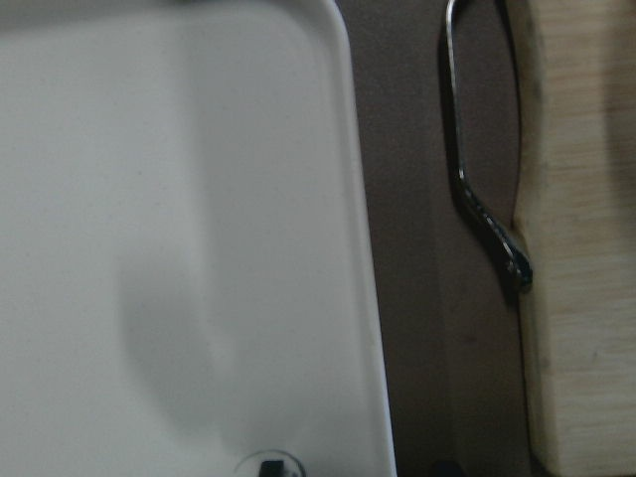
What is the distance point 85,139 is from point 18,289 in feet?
0.184

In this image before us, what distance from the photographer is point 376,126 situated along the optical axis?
146 mm

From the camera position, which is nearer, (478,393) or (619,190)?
(619,190)

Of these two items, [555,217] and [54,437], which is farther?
[54,437]

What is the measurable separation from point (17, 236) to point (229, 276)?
0.073 m

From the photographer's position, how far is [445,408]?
151 millimetres

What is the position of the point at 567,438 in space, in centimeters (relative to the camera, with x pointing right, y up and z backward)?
(7.4, -6.0, -13.6)

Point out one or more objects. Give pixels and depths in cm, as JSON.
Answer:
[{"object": "tray", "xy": [149, 249], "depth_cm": 15.2}, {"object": "metal handle", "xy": [499, 230], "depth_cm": 14.0}]

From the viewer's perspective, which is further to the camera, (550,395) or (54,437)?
(54,437)

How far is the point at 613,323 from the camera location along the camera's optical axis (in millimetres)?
133

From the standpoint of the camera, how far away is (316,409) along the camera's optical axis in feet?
0.504

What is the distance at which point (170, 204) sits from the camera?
0.151 metres

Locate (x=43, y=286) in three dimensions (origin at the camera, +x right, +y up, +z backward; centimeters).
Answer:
(-9.3, -1.7, -15.5)

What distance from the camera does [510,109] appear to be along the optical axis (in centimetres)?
14.3

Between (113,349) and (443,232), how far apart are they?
0.117m

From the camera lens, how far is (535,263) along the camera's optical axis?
0.443ft

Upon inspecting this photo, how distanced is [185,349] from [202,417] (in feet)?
0.080

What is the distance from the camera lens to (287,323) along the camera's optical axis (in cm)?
15.2
